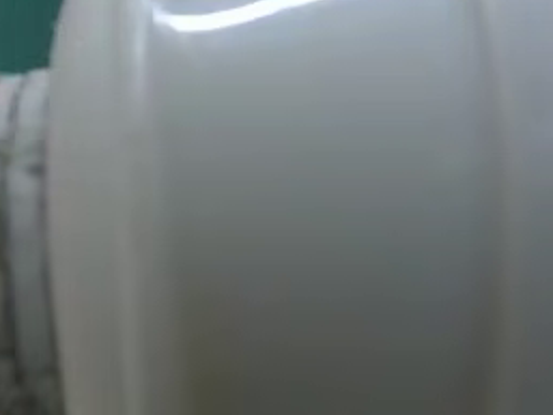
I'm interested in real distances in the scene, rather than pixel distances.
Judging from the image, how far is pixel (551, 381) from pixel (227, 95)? 29 millimetres
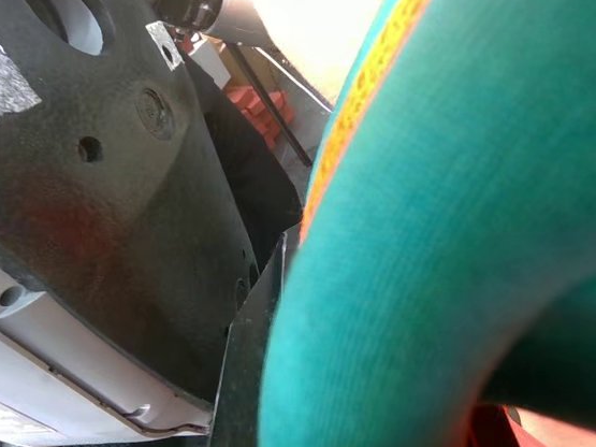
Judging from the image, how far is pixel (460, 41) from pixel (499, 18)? 5 millimetres
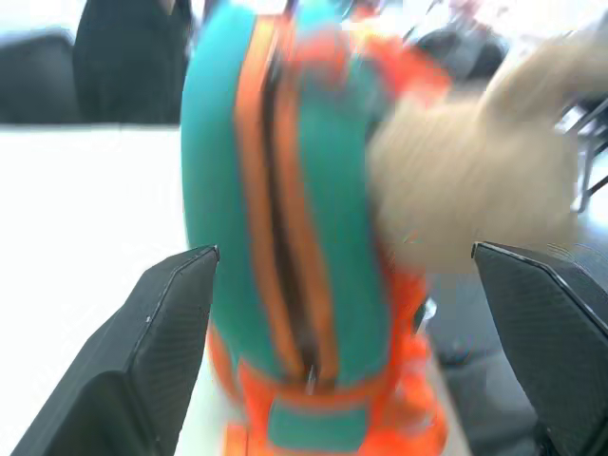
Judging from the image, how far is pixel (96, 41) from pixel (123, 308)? 1004 millimetres
